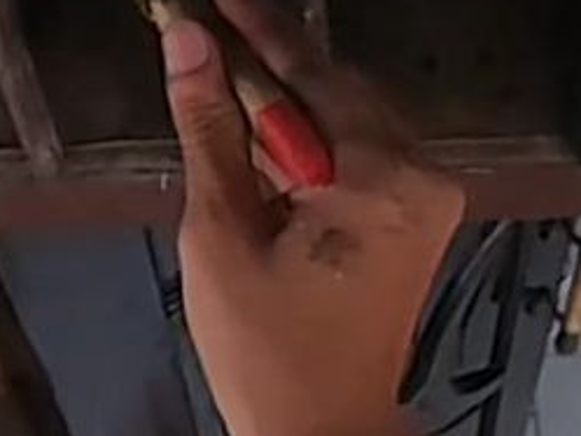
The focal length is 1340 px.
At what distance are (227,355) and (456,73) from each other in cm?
18.8

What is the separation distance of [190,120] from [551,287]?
1434 mm

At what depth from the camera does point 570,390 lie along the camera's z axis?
2787 mm

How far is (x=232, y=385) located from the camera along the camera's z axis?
36.7 cm

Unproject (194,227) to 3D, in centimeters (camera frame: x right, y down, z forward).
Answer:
(-2.6, 0.3, 37.0)

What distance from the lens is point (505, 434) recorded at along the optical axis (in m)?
2.114

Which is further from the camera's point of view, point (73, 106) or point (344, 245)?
point (73, 106)

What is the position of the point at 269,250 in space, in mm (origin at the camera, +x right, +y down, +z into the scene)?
(-6, 9, 363)

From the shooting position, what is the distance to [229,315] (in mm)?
364

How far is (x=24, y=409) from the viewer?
945mm

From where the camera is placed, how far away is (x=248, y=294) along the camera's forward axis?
36.2 cm

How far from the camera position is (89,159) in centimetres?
50.7

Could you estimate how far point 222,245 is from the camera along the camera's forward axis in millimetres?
365

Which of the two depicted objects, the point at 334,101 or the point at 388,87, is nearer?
the point at 334,101

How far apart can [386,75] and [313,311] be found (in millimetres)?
176

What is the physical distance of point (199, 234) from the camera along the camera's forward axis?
0.369 m

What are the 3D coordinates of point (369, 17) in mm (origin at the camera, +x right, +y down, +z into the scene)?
(31, -80, 529)

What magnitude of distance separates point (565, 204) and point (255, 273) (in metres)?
0.195

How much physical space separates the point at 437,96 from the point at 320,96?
0.143 meters

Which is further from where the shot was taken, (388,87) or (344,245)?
(388,87)

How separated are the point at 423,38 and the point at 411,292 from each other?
17.0 cm
